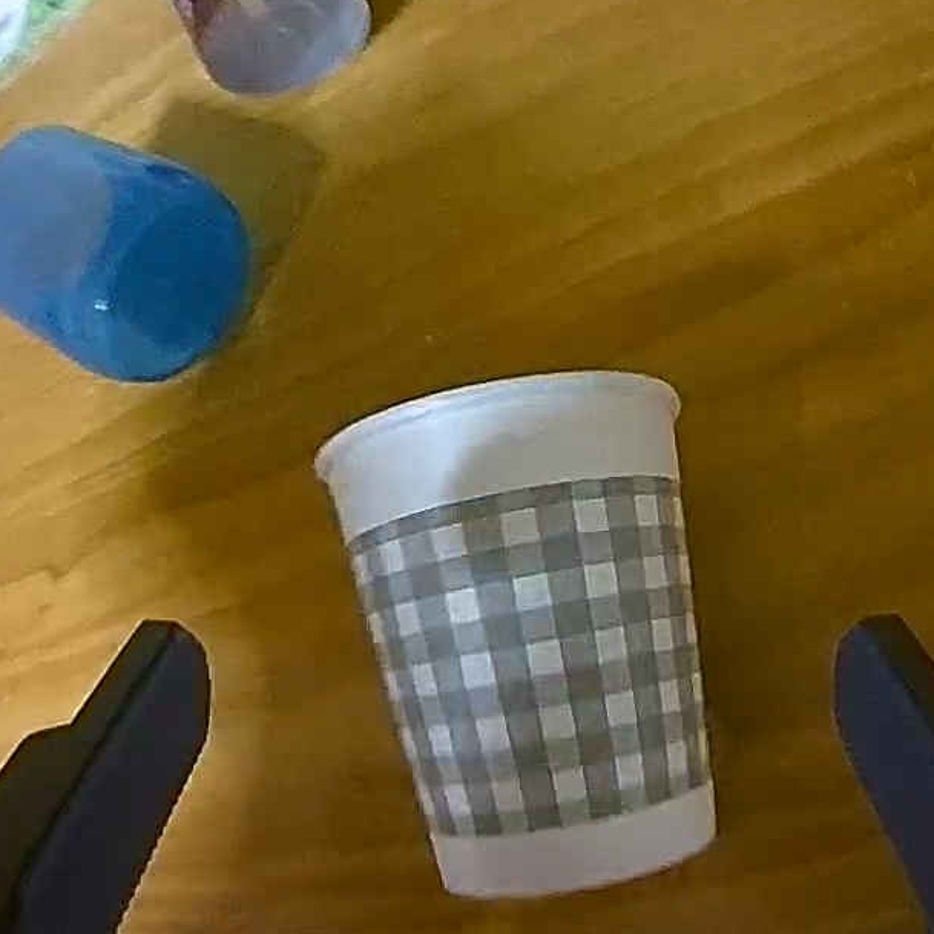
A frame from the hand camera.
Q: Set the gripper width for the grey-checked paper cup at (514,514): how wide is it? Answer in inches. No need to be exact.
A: 2 in
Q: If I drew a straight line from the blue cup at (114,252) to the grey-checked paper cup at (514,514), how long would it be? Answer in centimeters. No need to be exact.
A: 16 cm
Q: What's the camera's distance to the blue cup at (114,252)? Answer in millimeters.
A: 248 mm
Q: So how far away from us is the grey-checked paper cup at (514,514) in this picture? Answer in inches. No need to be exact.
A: 6 in
